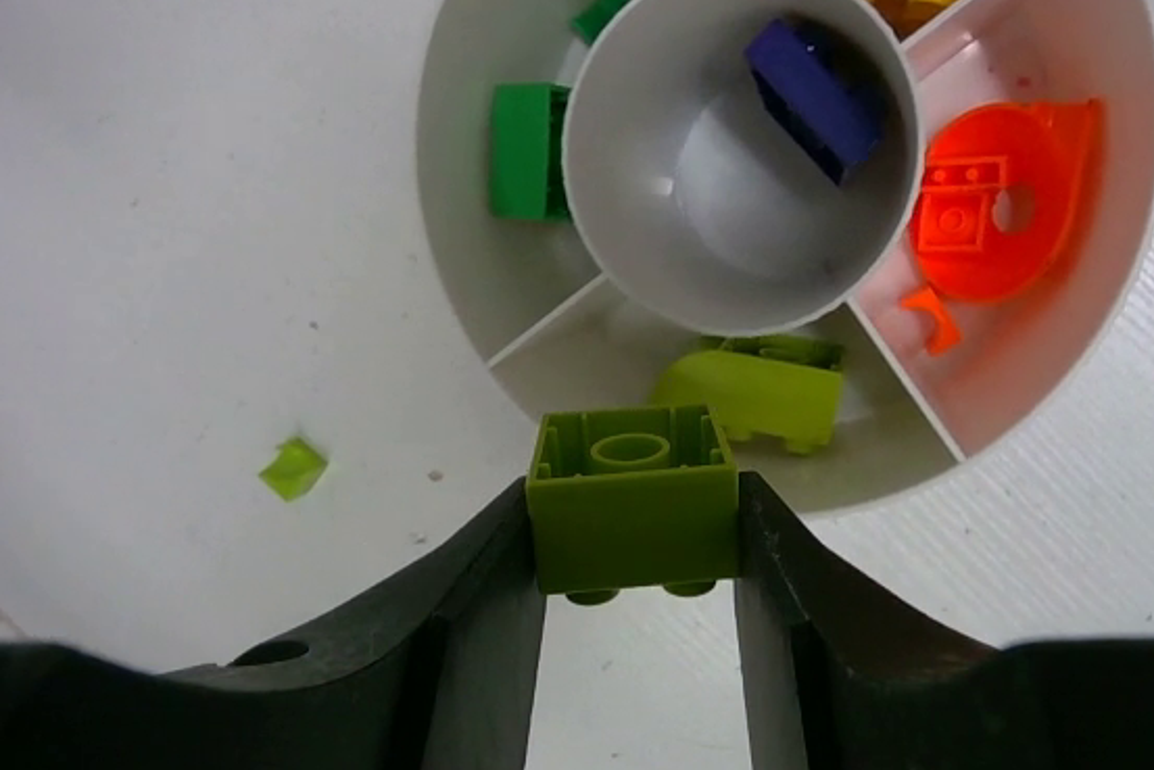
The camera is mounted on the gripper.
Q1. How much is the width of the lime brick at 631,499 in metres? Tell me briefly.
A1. Probably around 0.032m.

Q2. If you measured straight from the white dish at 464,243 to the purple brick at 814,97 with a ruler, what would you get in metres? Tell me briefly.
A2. Just about 0.086m.

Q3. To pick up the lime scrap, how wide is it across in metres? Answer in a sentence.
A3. It measures about 0.018m.

